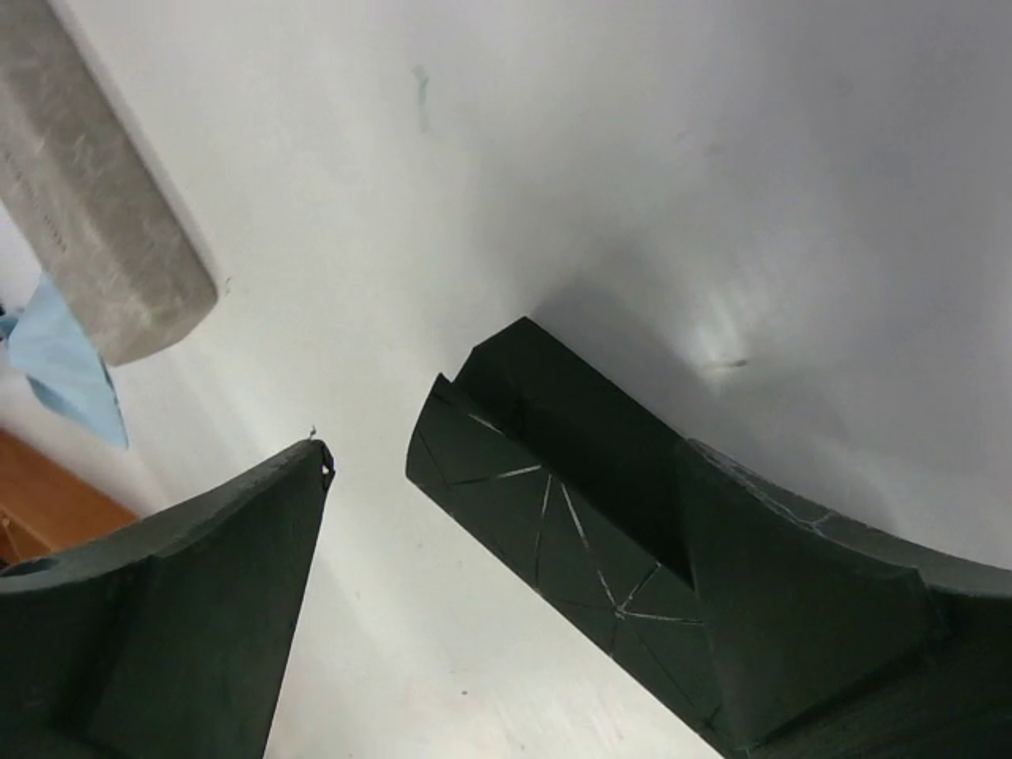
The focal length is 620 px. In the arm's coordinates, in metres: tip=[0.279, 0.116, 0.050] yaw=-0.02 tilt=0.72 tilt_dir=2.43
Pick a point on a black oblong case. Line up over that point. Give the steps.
Black oblong case: at (585, 505)
Going straight down, the gripper lands at: (500, 449)
Gap right in the image ≈ 0.024 m
Gap up in the image ≈ -0.007 m
Image right, in the arm's axes = (cos(yaw), sin(yaw)) = (cos(-0.02), sin(-0.02)) = (1.000, -0.020)
Image up, in the arm's axes = (-sin(yaw), cos(yaw)) = (0.020, 1.000)
Move = gap right × image right + gap up × image up = 0.024 × (1.000, -0.020) + (-0.007) × (0.020, 1.000) = (0.024, -0.007) m
New position = tip + move = (0.279, 0.116) + (0.024, -0.007) = (0.303, 0.109) m
Length of the move = √(0.024² + (-0.007)²) = 0.025 m
Lined up already (within 0.02 m)? 0.025 ≥ 0.02, so no
